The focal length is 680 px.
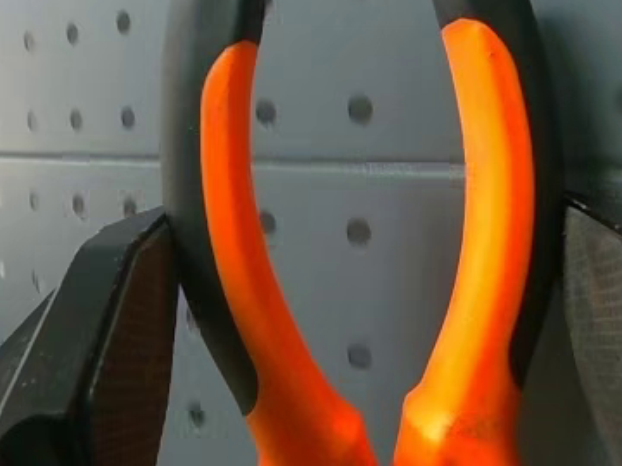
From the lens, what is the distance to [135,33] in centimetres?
16.1

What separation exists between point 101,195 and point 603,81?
127 mm

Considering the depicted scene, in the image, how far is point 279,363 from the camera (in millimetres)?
86

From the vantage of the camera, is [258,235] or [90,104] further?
[90,104]

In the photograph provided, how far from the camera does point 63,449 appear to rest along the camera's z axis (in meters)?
0.063

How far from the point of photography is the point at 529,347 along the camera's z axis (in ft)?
0.290

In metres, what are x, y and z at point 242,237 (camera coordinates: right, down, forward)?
(-0.008, 0.000, 0.084)

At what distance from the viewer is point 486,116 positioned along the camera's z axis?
0.285 ft

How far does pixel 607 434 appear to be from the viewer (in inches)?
3.27

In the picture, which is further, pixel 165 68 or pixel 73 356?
pixel 165 68

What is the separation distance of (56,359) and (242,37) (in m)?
0.043

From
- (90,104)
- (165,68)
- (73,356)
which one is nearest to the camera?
(73,356)

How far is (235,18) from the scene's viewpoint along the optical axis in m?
0.083

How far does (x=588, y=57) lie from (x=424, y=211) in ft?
0.120

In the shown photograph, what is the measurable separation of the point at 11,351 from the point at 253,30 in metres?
0.047

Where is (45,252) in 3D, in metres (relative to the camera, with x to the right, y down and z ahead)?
(-0.077, 0.006, 0.198)

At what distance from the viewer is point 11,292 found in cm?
21.4

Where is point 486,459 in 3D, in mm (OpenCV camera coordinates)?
(21, 27, 86)

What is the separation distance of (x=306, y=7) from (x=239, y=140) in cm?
5.6

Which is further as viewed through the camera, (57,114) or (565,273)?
(57,114)

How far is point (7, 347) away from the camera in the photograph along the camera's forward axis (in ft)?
0.230

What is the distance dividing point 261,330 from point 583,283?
41 mm

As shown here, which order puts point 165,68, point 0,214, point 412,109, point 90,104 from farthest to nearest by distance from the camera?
1. point 0,214
2. point 90,104
3. point 412,109
4. point 165,68
